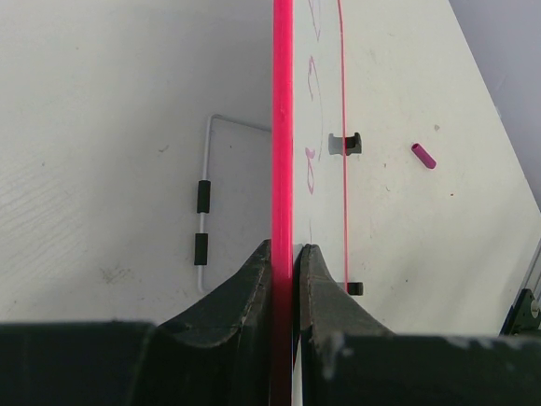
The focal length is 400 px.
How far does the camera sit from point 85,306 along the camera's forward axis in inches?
11.14

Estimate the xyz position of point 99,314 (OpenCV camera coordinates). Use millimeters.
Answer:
(-117, 77, 287)

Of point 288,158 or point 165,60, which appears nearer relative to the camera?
point 288,158

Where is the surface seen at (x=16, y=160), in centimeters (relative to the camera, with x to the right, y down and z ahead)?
(-16.2, -2.7, 27.1)

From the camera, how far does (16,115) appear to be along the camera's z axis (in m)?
0.274

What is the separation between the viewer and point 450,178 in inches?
21.76

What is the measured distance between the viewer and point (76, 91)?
295 mm

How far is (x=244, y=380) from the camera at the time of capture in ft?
0.210

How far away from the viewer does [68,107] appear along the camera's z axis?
0.291 m

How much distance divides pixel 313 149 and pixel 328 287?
78mm

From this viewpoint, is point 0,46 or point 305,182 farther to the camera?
point 0,46

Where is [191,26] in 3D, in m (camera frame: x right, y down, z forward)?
(-0.067, -0.151, 0.352)

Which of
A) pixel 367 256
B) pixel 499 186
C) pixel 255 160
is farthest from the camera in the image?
pixel 499 186

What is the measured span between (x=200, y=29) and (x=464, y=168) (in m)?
0.426

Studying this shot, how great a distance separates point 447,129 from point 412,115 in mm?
80

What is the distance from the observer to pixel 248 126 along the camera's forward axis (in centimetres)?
37.2

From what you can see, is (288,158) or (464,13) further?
(464,13)

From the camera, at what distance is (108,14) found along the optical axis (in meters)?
0.314

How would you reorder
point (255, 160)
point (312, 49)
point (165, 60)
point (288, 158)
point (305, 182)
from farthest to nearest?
point (255, 160)
point (165, 60)
point (312, 49)
point (305, 182)
point (288, 158)

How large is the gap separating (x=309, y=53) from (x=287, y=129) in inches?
1.98

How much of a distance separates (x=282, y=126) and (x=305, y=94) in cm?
3.2

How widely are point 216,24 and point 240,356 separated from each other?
0.358m

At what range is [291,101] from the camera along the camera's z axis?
4.73 inches
